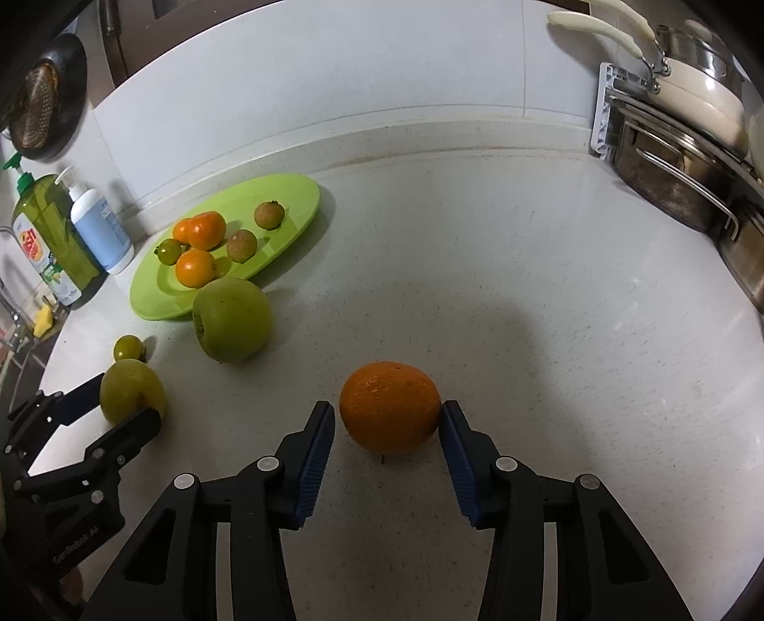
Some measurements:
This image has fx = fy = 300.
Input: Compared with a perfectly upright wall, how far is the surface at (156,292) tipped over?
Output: 70°.
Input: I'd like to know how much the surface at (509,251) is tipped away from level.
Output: 0°.
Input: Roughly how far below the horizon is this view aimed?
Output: 49°.
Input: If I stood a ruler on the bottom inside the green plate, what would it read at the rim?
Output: 0.016 m.
